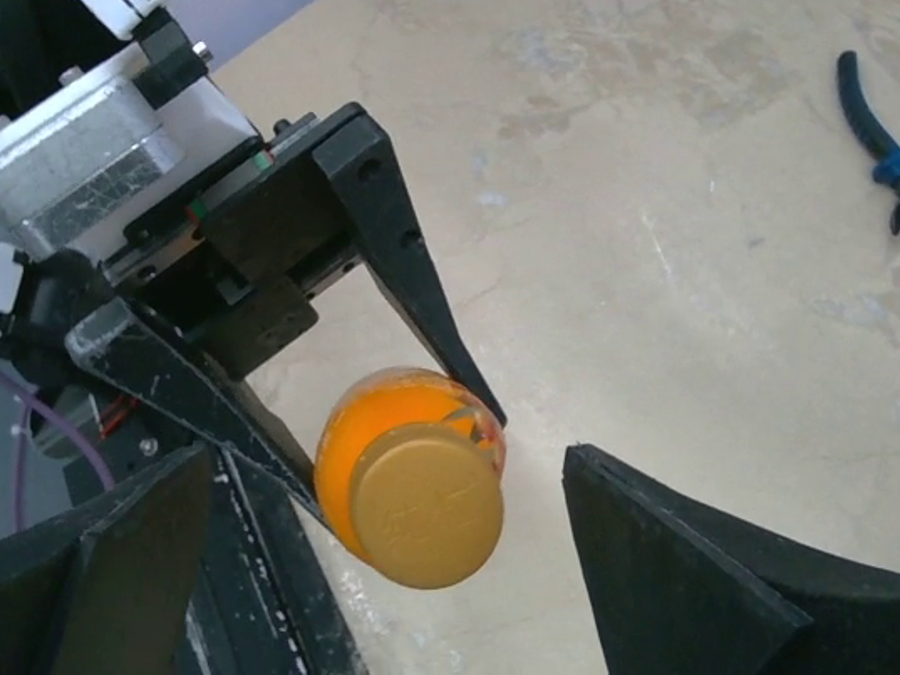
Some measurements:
Q: What forward distance along the tool axis separates the fingertips from the small squat orange bottle at x=413, y=439, in centimetres? Roughly is fine. Answer in a sentence.
A: The forward offset of the small squat orange bottle at x=413, y=439 from the gripper's fingertips along the approach axis is 3 cm.
